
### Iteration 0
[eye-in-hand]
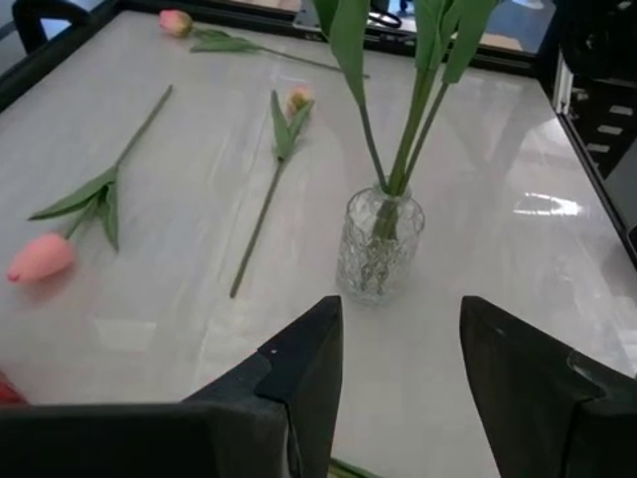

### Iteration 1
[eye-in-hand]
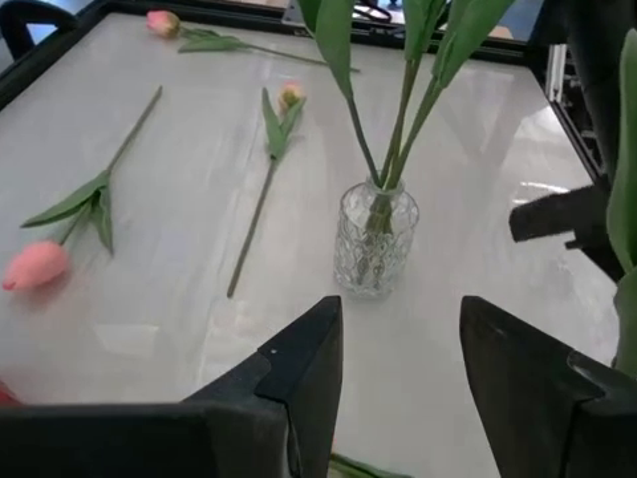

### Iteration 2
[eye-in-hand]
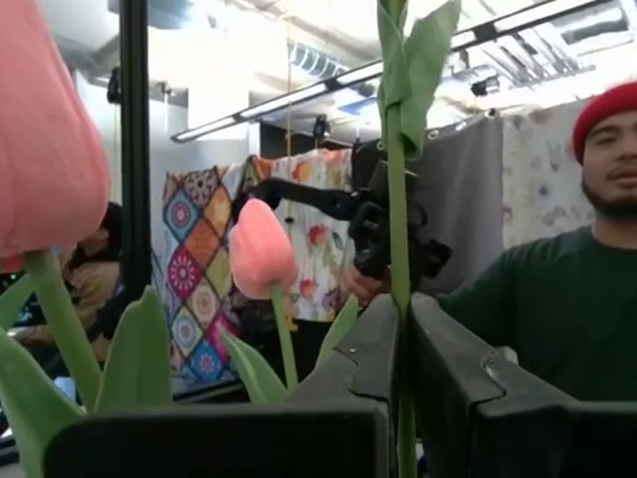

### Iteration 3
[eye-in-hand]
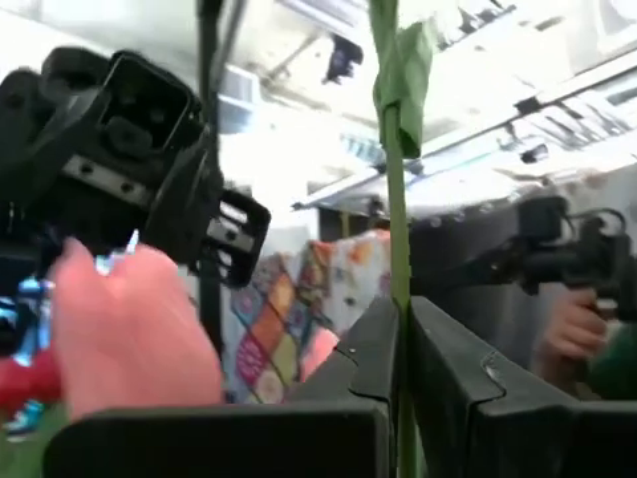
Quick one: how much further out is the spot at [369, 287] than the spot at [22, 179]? 98.0 inches.
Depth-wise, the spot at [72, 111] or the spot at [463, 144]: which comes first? The spot at [72, 111].
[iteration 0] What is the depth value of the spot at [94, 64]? 23.7 inches.
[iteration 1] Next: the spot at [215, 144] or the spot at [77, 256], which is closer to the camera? The spot at [77, 256].
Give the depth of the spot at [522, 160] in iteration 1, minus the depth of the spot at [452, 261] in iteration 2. -59.6 inches.
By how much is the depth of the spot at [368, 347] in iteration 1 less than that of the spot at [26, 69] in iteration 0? 8.2 inches.
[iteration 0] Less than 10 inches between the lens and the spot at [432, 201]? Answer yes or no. No.
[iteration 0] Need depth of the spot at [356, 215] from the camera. 13.0 inches.
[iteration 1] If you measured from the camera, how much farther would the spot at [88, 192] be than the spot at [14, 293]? 2.5 inches.
